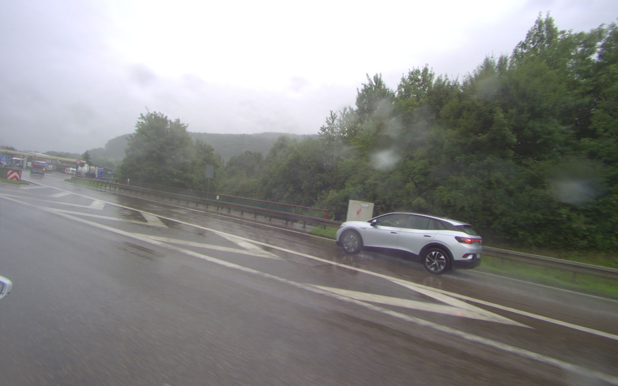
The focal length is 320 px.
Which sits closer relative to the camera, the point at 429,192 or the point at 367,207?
the point at 367,207

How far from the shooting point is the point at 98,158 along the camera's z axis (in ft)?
154

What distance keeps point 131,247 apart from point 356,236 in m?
6.47

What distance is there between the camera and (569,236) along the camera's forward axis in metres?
14.0

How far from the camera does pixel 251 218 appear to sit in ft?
63.8

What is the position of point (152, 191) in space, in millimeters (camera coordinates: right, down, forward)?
(-13839, -874, 27814)

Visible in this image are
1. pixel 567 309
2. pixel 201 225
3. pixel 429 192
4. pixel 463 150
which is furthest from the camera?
pixel 429 192

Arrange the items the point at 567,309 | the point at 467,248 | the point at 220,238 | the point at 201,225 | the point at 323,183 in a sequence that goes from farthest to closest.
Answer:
the point at 323,183
the point at 201,225
the point at 220,238
the point at 467,248
the point at 567,309

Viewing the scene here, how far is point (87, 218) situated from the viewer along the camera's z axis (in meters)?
10.5

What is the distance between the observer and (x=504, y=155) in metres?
16.2

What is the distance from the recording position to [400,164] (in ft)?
65.5

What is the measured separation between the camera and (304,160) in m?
61.2

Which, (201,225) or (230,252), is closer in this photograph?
(230,252)

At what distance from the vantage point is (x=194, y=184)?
125 feet

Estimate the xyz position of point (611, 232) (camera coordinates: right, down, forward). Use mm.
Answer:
(12993, 1292, 13731)

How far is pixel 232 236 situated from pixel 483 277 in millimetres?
7835

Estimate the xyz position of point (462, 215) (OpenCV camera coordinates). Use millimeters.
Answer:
(7537, 644, 15749)

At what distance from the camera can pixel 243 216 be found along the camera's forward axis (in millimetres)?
19969

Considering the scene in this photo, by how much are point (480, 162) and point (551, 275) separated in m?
7.20

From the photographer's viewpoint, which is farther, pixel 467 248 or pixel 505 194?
pixel 505 194

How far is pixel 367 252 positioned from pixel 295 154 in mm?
59144

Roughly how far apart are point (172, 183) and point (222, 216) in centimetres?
1964

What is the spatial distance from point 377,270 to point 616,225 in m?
12.1
